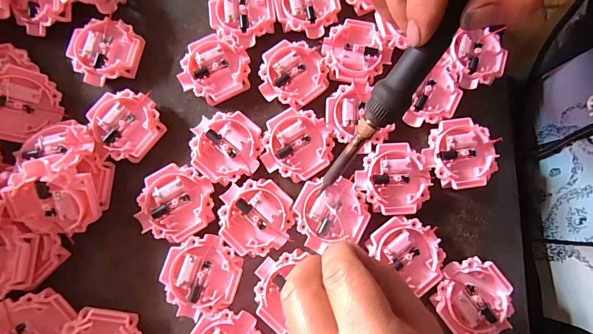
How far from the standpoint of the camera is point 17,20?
27.0cm

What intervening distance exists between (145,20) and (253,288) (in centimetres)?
23.5

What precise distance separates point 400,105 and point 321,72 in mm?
101

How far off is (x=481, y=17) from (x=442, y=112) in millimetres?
112

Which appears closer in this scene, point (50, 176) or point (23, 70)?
point (50, 176)

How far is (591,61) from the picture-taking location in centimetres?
23.4

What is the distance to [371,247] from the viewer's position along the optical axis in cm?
24.0

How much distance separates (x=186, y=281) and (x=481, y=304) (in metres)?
0.203

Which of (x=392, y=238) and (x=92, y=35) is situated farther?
(x=92, y=35)

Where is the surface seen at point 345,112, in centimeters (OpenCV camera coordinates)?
(3.8, -4.2, 25.2)

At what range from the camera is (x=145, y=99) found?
0.854ft

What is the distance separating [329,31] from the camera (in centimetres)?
26.8

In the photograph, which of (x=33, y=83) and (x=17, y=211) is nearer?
(x=17, y=211)

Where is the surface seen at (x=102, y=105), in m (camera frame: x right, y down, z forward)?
(-0.145, -0.047, 0.256)

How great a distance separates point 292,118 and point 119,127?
12.9 centimetres

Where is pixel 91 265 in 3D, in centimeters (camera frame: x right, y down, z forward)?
(-15.0, 7.2, 25.5)

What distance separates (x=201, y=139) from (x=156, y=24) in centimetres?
11.6

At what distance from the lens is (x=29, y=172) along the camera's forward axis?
0.218 metres

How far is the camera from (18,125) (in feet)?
0.825

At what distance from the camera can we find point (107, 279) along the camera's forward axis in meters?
0.254

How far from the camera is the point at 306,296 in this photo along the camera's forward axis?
164 millimetres
